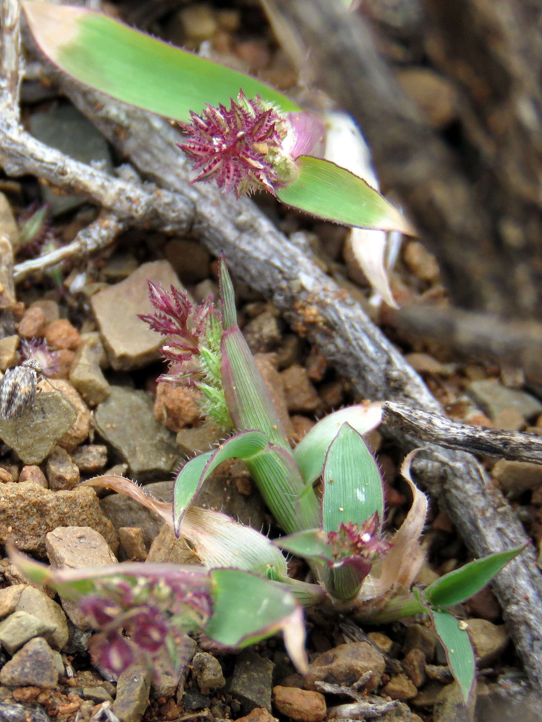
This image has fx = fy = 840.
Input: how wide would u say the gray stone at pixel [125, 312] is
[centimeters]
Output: Just about 0.8 centimeters.
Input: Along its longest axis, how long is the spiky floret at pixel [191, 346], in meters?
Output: Looks like 0.014 meters.
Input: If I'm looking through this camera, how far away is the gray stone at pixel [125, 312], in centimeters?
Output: Estimated at 8.5 centimeters.
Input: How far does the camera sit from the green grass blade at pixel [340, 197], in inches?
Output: I'd say 3.1 inches.
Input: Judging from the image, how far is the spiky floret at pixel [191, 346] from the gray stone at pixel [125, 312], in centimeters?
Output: Just about 1.5 centimeters.
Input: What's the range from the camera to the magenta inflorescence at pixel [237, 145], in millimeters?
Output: 74 millimeters.
